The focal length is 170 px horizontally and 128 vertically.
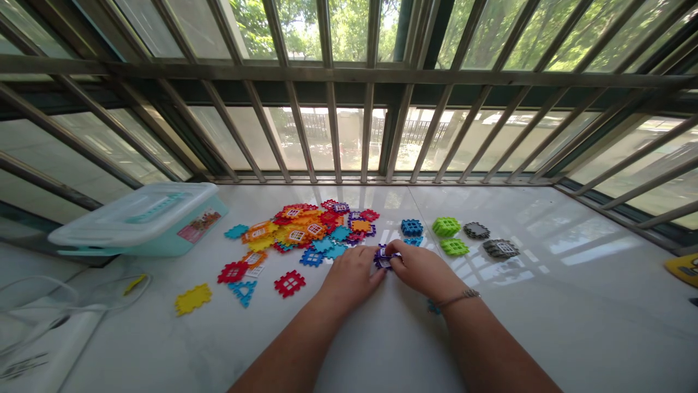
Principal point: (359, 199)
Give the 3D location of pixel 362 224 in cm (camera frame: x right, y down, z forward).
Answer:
(0.8, 9.1, 46.9)

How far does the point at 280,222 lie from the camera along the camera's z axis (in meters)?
0.472

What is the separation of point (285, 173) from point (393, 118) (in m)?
0.451

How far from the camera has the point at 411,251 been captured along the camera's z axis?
12.57 inches

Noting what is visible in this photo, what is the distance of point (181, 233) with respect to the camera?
0.395 meters

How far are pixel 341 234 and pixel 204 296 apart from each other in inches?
12.34

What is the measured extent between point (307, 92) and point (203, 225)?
0.562 m

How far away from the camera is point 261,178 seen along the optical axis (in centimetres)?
65.3

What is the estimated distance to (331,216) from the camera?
1.699 feet

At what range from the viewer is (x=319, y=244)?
0.429m

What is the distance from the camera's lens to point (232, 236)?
0.455 meters

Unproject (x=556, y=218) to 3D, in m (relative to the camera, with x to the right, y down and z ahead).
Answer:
(0.821, 0.105, 0.703)

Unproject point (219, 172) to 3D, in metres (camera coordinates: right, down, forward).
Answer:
(-0.566, -0.142, 0.679)

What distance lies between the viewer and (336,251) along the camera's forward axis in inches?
16.61

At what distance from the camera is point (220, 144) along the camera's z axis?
68.68 inches
